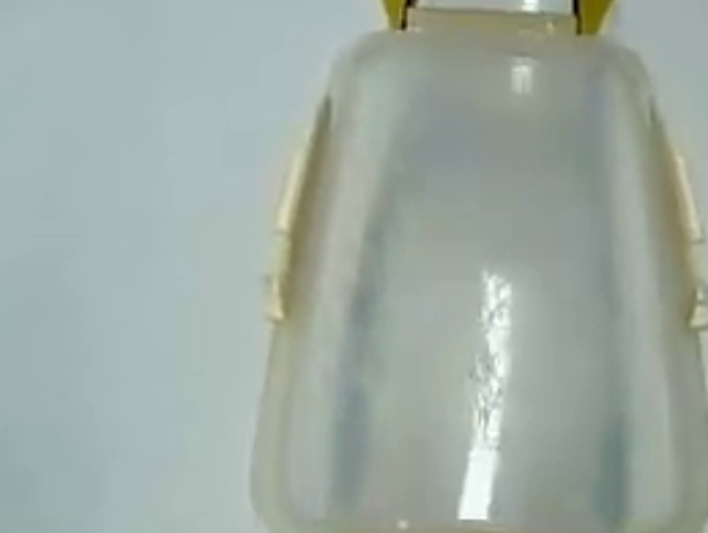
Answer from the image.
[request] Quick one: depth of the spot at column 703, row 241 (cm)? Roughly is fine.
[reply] 23 cm.
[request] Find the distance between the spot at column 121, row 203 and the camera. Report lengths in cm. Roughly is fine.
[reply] That's 30 cm.
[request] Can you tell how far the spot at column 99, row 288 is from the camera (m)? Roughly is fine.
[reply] Roughly 0.28 m from the viewpoint.
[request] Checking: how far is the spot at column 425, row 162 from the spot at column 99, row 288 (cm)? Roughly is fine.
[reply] 18 cm or so.
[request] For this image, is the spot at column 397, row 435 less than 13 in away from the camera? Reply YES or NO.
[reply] YES
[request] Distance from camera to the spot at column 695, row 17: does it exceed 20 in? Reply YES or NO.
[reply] NO
